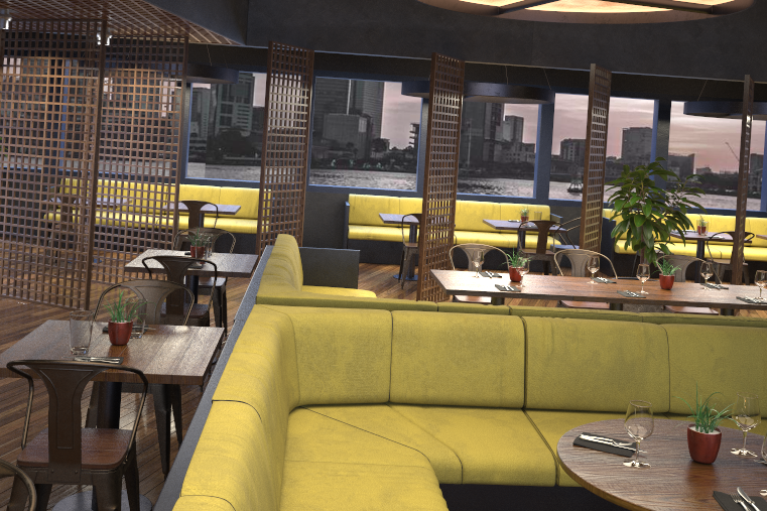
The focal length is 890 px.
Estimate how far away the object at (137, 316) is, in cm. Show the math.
Edge pixels: (139, 298), (136, 338)
True span ≈ 19.2 cm
Span in pixels = sqrt((139 - 136)^2 + (338 - 298)^2) = 40 px
Distance = focal length * true span / span in pixels = 890 * 19.2 / 40 = 427.2 cm
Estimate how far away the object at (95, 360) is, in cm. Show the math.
Edge pixels: (73, 359), (122, 360)
True span ≈ 20.8 cm
Span in pixels = sqrt((122 - 73)^2 + (360 - 359)^2) = 49 px
Distance = focal length * true span / span in pixels = 890 * 20.8 / 49 = 377.8 cm
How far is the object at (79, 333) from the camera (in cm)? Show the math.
Edge pixels: (81, 310), (81, 354)
True span ≈ 19.7 cm
Span in pixels = 354 - 310 = 44 px
Distance = focal length * true span / span in pixels = 890 * 19.7 / 44 = 398.5 cm
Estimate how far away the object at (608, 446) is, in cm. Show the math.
Edge pixels: (575, 438), (635, 451)
True span ≈ 21.9 cm
Span in pixels = sqrt((635 - 575)^2 + (451 - 438)^2) = 61 px
Distance = focal length * true span / span in pixels = 890 * 21.9 / 61 = 319.5 cm
